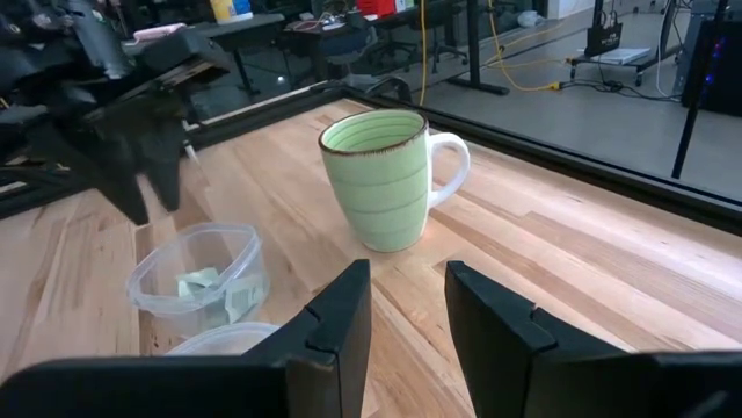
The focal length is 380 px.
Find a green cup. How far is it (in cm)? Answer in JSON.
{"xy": [387, 179], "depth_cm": 28.4}
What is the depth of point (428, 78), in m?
3.88
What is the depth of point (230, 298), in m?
0.26
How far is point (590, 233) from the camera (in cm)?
30.5
